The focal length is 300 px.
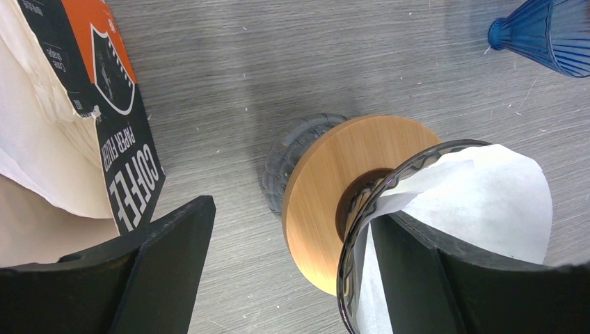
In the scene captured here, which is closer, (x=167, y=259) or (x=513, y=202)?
(x=167, y=259)

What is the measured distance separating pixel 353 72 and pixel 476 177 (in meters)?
0.173

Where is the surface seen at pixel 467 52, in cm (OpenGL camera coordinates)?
(17.6, 11.9, -30.4)

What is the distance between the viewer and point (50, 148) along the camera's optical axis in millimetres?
109

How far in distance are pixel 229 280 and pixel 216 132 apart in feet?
0.461

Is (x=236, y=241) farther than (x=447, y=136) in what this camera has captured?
No

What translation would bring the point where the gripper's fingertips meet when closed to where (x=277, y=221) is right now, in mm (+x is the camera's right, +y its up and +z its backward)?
(-14, -32, -136)

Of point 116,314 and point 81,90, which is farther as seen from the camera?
point 81,90

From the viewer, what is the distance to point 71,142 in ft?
0.389

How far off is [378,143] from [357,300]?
0.286 ft

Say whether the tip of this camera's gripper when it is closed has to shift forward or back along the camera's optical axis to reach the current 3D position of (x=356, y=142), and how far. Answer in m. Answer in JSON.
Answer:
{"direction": "forward", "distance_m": 0.021}

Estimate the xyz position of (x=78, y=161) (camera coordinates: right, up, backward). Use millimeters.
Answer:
(-90, 3, -124)

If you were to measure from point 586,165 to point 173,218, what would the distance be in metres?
0.525

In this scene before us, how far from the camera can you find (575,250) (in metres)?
0.438

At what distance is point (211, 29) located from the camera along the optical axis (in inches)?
9.08

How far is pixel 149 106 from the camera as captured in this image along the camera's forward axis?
0.230 m

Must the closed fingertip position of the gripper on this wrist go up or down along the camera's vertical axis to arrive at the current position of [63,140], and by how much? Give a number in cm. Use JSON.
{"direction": "up", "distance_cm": 2.9}

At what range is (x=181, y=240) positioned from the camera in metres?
0.108

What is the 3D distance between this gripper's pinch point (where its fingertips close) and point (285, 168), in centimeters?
8.5

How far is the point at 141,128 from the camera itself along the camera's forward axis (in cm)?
21.1

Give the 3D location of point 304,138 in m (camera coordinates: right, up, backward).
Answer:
(0.007, 0.024, -0.236)

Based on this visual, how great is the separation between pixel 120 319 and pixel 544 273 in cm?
8.6

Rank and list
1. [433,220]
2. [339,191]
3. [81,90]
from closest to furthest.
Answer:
[81,90] < [433,220] < [339,191]

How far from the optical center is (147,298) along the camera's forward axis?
0.084m

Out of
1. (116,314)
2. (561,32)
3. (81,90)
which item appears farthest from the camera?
(561,32)

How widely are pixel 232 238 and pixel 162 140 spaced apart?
0.106 metres

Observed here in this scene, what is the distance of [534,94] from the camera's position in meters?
0.344
